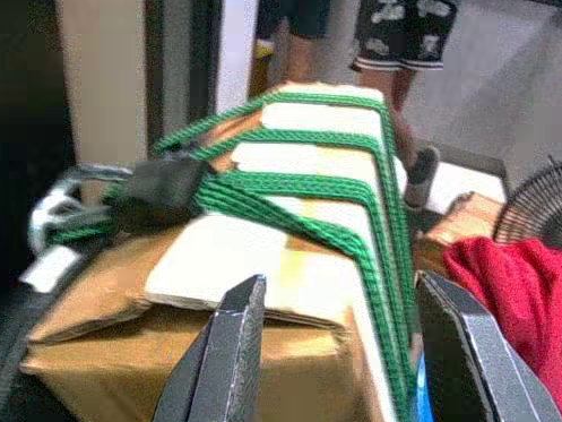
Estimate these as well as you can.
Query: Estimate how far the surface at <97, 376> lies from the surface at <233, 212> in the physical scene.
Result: approximately 7.2 cm
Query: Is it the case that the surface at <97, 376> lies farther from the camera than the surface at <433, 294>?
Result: yes
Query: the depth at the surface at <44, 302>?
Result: approximately 17.4 cm
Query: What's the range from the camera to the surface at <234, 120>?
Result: approximately 28.2 cm
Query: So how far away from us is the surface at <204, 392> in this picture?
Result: approximately 7.1 cm
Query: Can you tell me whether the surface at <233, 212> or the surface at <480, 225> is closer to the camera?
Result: the surface at <233, 212>
